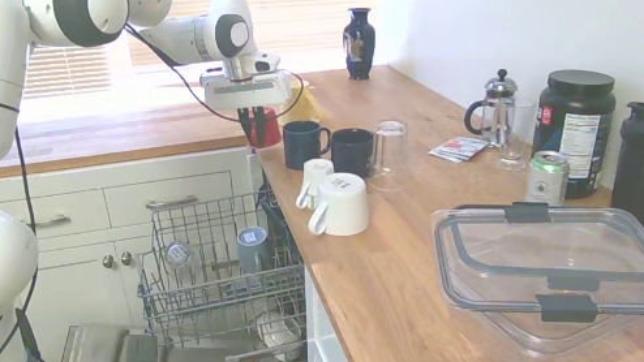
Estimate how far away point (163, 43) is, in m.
1.008
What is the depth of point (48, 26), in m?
0.627
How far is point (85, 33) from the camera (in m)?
0.620
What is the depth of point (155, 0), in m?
0.786
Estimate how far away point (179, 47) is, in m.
1.014
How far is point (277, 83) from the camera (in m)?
1.111
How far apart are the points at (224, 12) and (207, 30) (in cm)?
6.1
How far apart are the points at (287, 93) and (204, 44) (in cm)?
22.1
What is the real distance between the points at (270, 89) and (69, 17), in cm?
56.3
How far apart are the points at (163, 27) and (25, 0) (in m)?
0.395
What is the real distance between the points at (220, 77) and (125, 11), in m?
0.487
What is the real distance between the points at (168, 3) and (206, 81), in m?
0.346
